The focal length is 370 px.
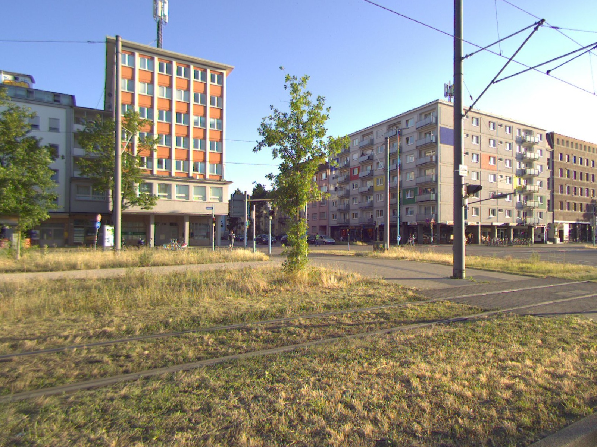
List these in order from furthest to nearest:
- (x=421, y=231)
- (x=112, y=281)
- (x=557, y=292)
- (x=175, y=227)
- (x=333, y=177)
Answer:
(x=333, y=177)
(x=421, y=231)
(x=175, y=227)
(x=112, y=281)
(x=557, y=292)

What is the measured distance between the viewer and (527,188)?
6442 centimetres

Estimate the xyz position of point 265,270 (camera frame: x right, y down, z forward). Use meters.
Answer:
(-1.04, 1.47, 11.90)

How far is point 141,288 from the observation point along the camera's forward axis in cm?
883

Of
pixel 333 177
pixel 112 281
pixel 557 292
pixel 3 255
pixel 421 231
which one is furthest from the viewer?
pixel 333 177

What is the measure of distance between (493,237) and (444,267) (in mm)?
53482

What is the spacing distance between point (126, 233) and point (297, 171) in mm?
44607

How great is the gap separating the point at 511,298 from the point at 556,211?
77024 mm

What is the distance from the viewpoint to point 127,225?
4951cm

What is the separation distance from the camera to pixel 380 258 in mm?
16895

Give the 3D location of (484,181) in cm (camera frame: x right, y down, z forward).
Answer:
(3060, -672, 5947)

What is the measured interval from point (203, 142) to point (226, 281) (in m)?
39.8

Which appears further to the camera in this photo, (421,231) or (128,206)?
(421,231)

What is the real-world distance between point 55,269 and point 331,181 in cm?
6870

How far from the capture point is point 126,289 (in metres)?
9.31

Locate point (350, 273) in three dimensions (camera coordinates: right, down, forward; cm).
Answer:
(159, 149, 1116)

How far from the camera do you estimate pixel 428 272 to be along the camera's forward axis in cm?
1229

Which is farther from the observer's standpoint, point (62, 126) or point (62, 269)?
point (62, 126)

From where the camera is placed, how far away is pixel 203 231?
53874 mm

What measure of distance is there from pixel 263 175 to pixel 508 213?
64525 mm

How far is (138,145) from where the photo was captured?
143 ft

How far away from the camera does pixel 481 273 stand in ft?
40.4
